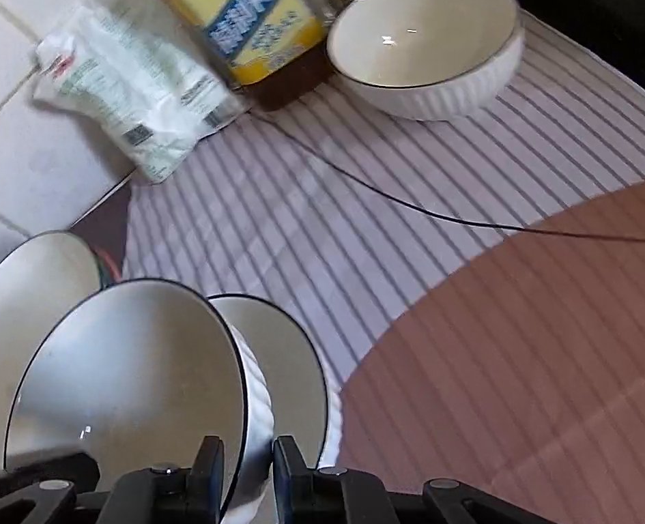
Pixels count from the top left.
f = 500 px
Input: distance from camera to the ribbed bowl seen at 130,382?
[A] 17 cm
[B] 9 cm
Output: A
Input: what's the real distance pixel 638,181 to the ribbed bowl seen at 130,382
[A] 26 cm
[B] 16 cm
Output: A
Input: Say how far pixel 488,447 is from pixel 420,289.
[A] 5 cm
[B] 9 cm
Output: B
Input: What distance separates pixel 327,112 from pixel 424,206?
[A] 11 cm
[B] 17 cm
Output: A
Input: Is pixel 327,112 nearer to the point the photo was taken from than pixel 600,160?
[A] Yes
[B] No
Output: B
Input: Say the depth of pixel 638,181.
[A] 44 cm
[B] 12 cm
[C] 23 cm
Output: C
